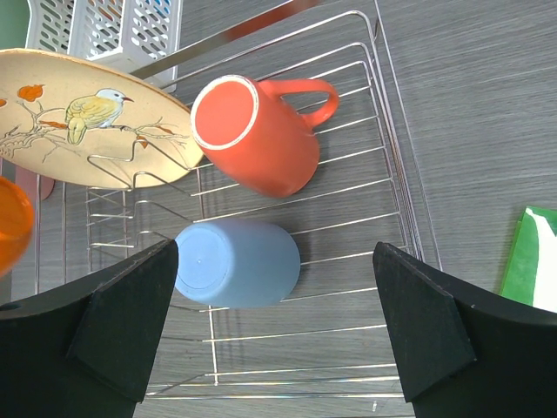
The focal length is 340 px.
<question>L/R offset to the orange mug at (264, 144) from the tips?</question>
<answer>Left: 0.9 cm.</answer>
<question>Which is closer to your fingertips, the matte grey-blue cup or the bird-patterned plate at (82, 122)?</question>
<answer>The matte grey-blue cup.</answer>
<question>please estimate depth for the orange mug at (264, 144)</question>
<answer>~24.2 cm.</answer>
